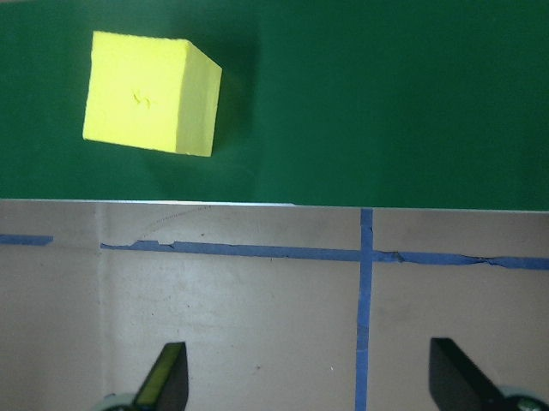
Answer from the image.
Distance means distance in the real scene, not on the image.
Input: Determine the distance from the spot at pixel (474, 175) to the spot at pixel (34, 139). A rough figure will do.
Output: 32 cm
Input: Determine the distance from the spot at pixel (264, 300) to the spot at pixel (61, 237). A rough figure will do.
Output: 21 cm
Input: Determine the distance from the spot at pixel (124, 210) to the spot at pixel (250, 289). A rough figure will do.
Output: 14 cm
Input: What's the z-distance of the spot at pixel (299, 269) from the camera? A rough figure will do.
Output: 36 cm
Input: Relative to the camera, is the spot at pixel (124, 210) farther off than the spot at pixel (34, 139)?
Output: yes
Input: I need to know which of the spot at pixel (250, 289) and the spot at pixel (474, 175) is farther from the camera.
Output: the spot at pixel (250, 289)
Input: How far does the spot at pixel (61, 237) lie from the point of view of this shot? A rough figure will do.
Output: 39 cm
